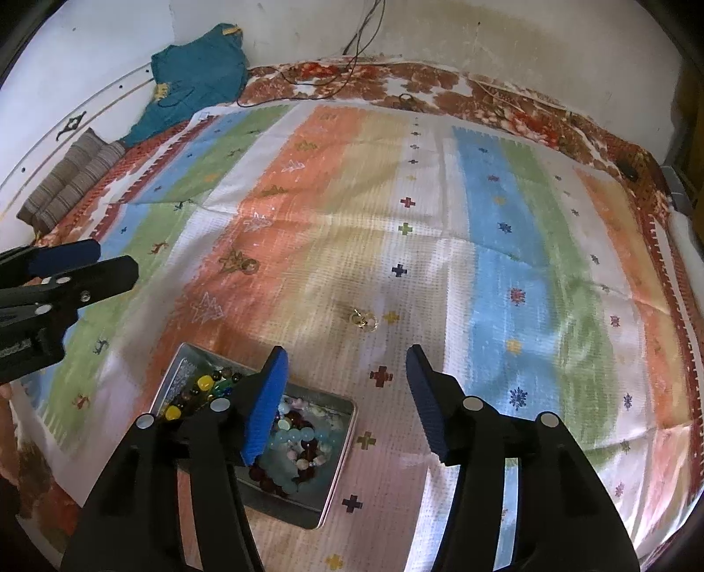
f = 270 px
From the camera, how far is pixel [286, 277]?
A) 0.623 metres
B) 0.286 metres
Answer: B)
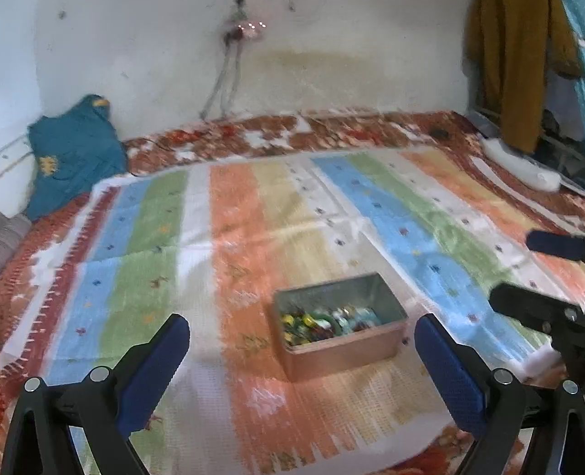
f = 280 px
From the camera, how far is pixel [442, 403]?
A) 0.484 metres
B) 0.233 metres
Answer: B)
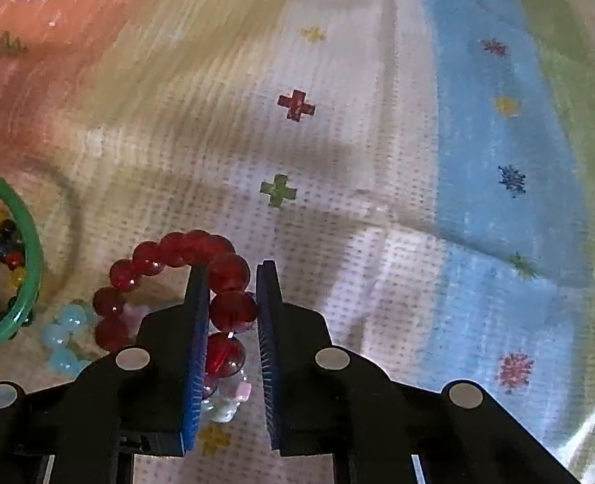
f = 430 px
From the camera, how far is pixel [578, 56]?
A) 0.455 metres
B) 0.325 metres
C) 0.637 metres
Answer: B)
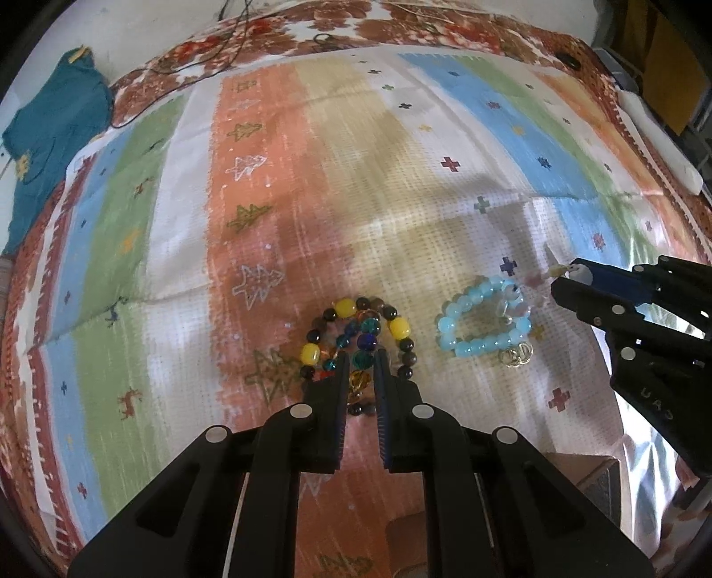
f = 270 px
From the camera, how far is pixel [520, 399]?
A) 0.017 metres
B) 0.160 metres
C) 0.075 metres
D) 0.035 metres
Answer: B)
